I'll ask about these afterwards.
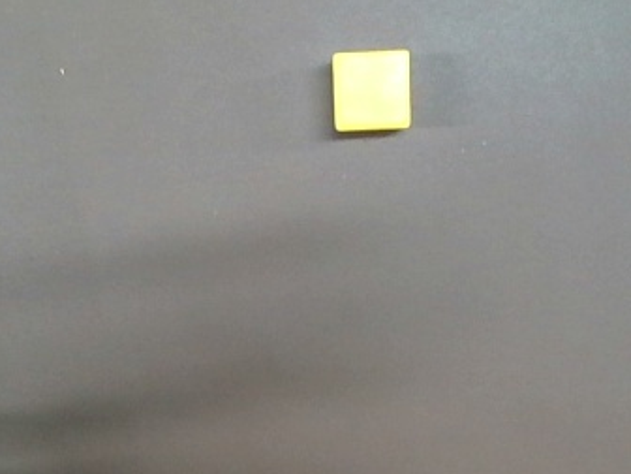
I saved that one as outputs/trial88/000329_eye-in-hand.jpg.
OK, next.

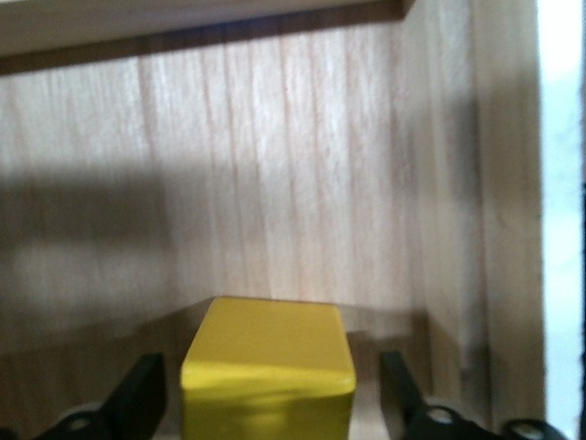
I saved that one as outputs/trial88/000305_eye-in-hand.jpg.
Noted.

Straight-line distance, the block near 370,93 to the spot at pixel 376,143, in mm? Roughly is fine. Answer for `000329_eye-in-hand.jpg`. 50 millimetres
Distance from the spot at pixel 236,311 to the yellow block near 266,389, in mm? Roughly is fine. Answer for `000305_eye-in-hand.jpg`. 39 millimetres
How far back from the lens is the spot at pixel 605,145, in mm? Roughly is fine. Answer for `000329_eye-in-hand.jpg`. 535 millimetres
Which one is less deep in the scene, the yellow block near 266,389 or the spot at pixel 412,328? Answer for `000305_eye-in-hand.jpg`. The yellow block near 266,389
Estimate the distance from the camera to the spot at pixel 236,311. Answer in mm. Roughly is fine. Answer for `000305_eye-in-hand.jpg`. 153 millimetres
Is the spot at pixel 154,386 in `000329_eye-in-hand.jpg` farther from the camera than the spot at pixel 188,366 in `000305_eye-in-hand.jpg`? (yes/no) Yes
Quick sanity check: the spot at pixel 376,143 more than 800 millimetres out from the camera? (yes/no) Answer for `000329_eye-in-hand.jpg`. No
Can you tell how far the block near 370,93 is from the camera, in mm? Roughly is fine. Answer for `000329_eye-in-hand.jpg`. 506 millimetres
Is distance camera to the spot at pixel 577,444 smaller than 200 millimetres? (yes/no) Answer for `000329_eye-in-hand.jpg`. No
